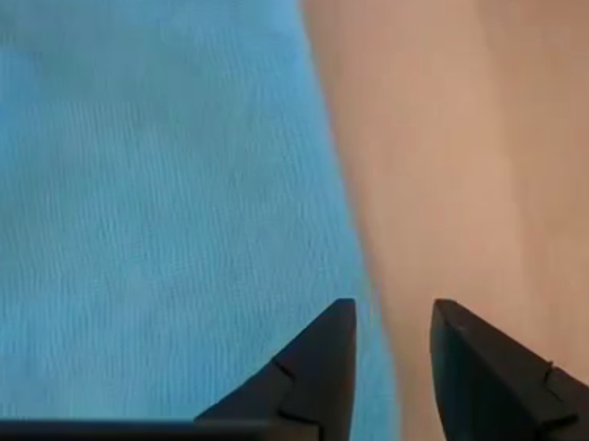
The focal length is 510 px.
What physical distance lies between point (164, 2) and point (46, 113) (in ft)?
0.19

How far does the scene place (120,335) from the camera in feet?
0.55

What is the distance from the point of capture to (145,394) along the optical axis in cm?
16.1

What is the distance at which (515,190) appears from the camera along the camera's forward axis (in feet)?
0.49

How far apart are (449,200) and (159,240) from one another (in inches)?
3.72

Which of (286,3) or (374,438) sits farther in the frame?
(286,3)

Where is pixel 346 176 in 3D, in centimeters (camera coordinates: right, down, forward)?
(1.7, -1.4, 16.4)

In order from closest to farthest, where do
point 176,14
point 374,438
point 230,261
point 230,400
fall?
point 230,400 → point 374,438 → point 230,261 → point 176,14

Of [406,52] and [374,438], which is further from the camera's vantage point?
[406,52]

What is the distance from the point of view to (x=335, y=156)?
0.538 feet

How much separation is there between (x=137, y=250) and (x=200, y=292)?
0.03 m

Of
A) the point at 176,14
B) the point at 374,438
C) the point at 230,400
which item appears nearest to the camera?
the point at 230,400

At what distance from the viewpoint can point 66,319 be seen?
17.4 centimetres

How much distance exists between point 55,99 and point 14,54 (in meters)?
0.03

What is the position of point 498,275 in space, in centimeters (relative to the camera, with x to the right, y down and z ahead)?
(6.0, 1.6, 14.4)

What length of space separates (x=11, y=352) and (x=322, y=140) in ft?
0.41

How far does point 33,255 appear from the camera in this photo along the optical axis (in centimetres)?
18.2

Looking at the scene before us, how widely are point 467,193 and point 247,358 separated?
84mm

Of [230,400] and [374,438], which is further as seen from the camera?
[374,438]

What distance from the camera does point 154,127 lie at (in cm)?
18.1

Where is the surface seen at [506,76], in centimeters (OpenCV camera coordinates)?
(6.8, -4.6, 15.7)

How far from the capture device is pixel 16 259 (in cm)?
18.3

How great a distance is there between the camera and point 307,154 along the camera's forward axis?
0.539 feet
